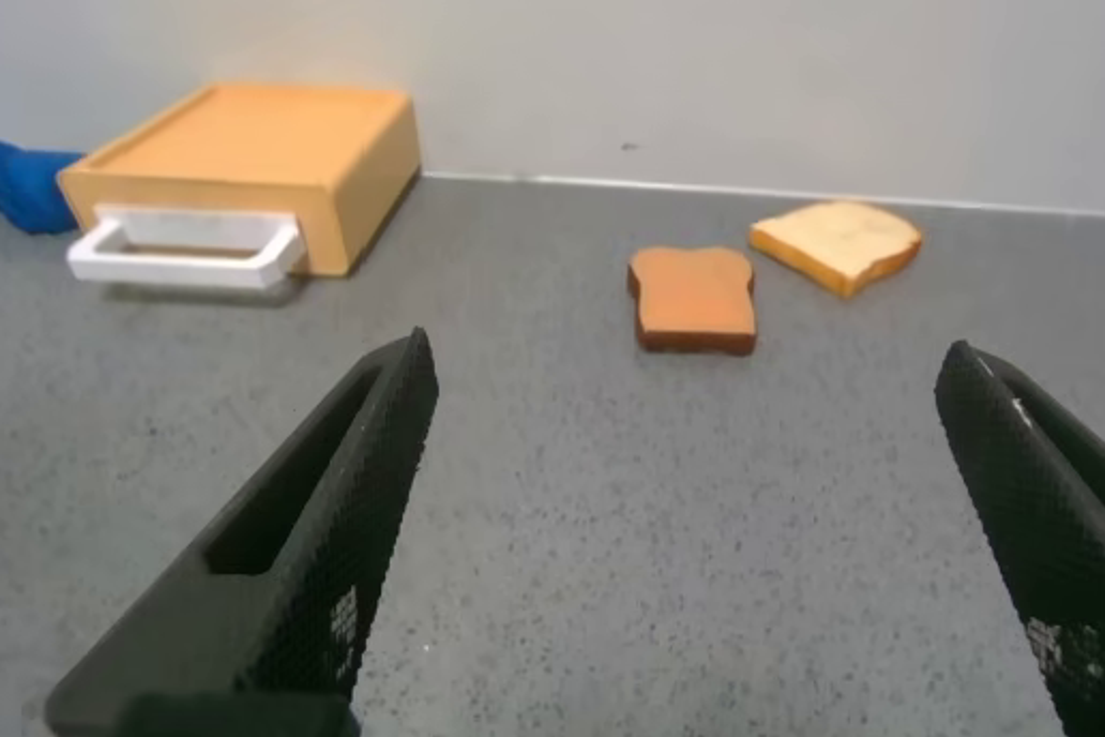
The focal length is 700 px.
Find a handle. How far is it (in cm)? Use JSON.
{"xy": [178, 228], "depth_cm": 51.2}
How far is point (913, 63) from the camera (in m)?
0.63
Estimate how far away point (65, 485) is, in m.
0.38
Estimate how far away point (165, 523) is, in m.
0.36
